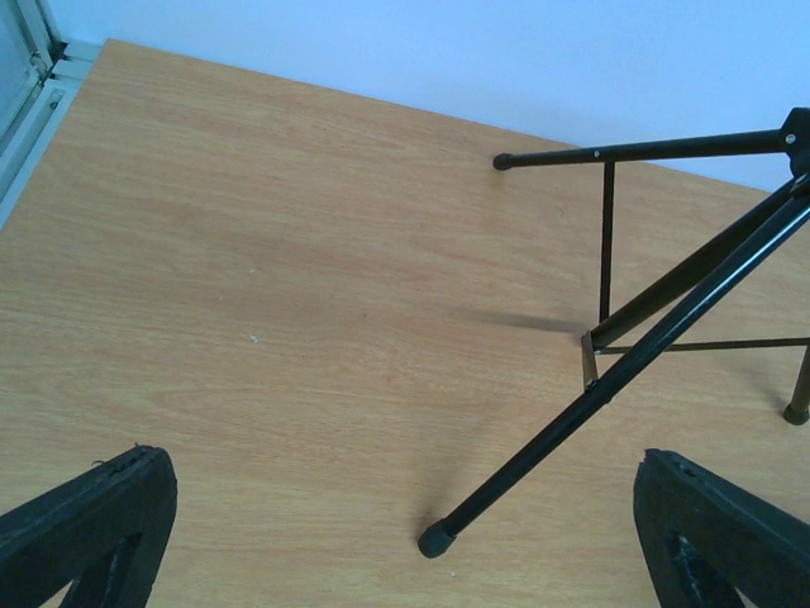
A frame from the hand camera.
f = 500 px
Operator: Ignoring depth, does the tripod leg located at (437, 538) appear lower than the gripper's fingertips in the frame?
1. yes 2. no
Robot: 1
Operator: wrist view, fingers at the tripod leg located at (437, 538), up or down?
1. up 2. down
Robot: 2
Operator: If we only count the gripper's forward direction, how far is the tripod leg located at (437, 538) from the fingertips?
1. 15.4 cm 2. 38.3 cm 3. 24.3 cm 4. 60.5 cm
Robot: 1
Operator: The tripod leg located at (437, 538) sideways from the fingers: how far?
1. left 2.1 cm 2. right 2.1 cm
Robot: 2
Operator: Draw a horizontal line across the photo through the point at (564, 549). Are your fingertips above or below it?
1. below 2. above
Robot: 2
